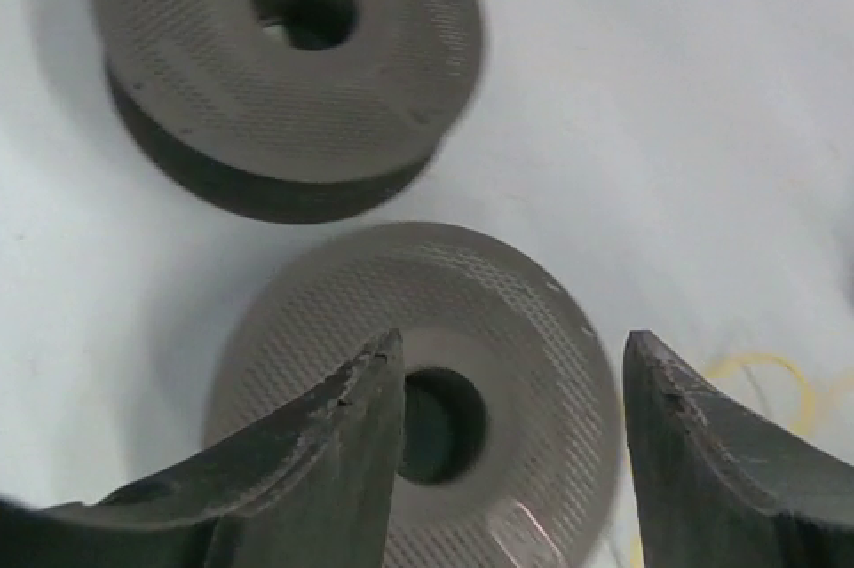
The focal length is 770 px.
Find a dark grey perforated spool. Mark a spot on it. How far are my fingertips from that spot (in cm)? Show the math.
Where the fingertips would meet: at (514, 349), depth ≈ 14.9 cm
Dark grey perforated spool: at (288, 9), depth ≈ 41.0 cm
Forward = object depth - fingertip depth = 41.0 - 14.9 = 26.1 cm
Right of the fingertips ≈ -12.4 cm
Down from the fingertips ≈ -14.9 cm
Distance = √(forward² + right² + down²) = √(26.1² + (-12.4)² + (-14.9)²) = 32.5 cm
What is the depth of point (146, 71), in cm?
35.2
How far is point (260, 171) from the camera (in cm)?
35.9
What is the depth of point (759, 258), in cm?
54.4
